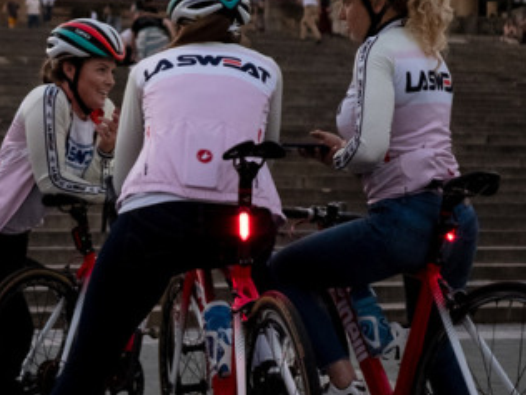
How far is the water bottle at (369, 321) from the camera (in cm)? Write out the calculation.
Edges: (359, 288), (383, 353)
True span ~ 22.9 cm
Apparent span = sqrt((383 - 359)**2 + (353 - 288)**2) = 69 px
Focal length ~ 1290 px
Depth = focal length * true span / apparent span = 1290 * 22.9 / 69 = 428.1 cm
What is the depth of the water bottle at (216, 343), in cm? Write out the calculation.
Edges: (219, 301), (219, 376)
True span ~ 22.5 cm
Apparent span = 376 - 301 = 75 px
Depth = focal length * true span / apparent span = 1290 * 22.5 / 75 = 387.0 cm
